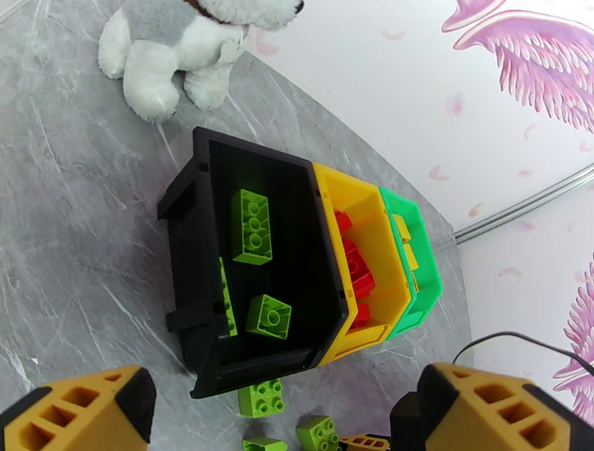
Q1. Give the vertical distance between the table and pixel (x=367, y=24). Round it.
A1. 7 inches

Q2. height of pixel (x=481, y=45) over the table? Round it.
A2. 12 inches

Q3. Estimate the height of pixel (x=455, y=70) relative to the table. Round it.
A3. 10 inches

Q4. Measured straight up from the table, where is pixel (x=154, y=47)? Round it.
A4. 3 inches

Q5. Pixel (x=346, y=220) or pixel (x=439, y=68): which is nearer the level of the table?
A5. pixel (x=346, y=220)

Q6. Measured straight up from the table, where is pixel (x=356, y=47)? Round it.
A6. 5 inches

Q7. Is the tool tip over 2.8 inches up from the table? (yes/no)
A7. yes

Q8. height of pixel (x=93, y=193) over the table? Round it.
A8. 0 inches

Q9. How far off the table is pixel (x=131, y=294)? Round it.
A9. 0 inches

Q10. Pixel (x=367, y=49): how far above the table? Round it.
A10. 5 inches

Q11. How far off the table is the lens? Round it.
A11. 9 inches

